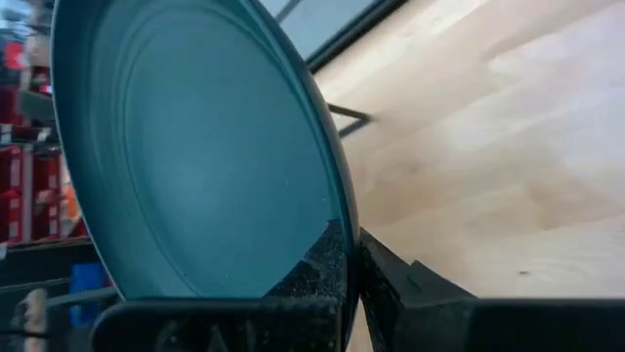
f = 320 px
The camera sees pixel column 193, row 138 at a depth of 0.155m.
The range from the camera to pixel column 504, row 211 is 0.306m.
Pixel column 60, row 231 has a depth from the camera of 3.059m.
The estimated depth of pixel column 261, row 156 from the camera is 0.134m.
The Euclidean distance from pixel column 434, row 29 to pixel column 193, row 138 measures 0.324m.
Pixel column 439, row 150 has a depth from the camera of 0.355m.
